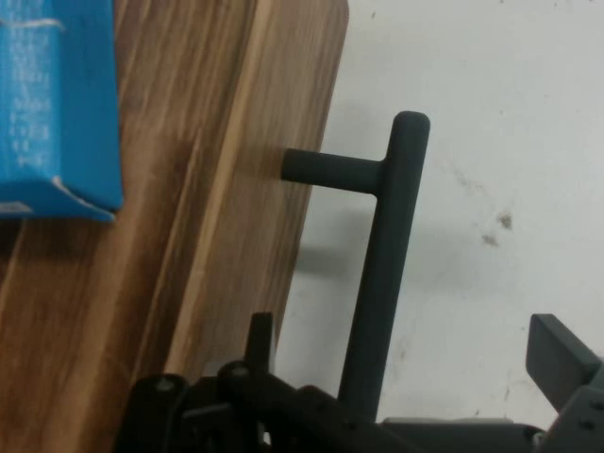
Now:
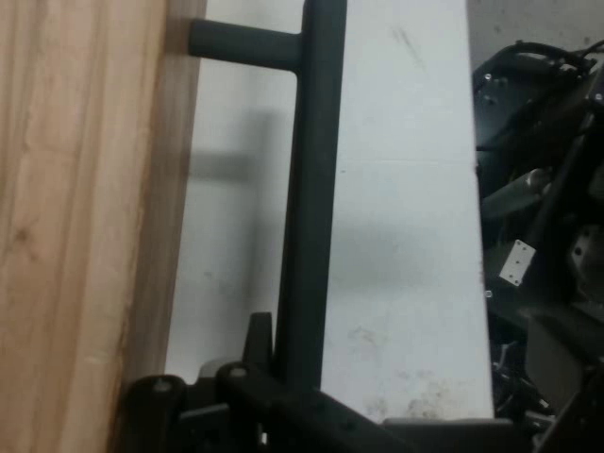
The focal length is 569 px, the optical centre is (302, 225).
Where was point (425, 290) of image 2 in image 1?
out of view
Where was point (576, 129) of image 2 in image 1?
out of view
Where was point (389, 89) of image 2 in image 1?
out of view
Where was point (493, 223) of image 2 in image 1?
out of view
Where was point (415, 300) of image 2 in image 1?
out of view
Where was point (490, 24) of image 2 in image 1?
out of view
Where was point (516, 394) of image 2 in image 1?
out of view
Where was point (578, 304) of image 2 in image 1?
out of view
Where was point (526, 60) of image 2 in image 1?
out of view
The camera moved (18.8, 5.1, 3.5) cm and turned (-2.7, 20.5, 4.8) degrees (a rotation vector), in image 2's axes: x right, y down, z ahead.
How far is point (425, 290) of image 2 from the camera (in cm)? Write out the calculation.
In image 1: out of view, so can't triangulate
Estimated depth ≈ 27.8 cm
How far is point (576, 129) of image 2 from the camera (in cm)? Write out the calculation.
In image 1: out of view, so can't triangulate
Estimated depth ≈ 64.8 cm
